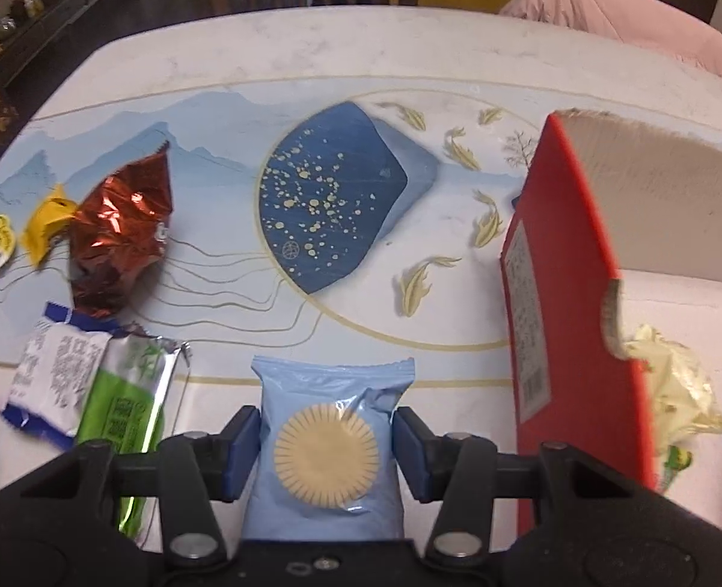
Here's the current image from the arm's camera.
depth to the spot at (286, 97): 14.2 inches.
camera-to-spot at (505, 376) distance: 8.9 inches.
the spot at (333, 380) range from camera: 5.6 inches.
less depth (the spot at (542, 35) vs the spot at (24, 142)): The spot at (24, 142).
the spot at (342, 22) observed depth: 17.7 inches.
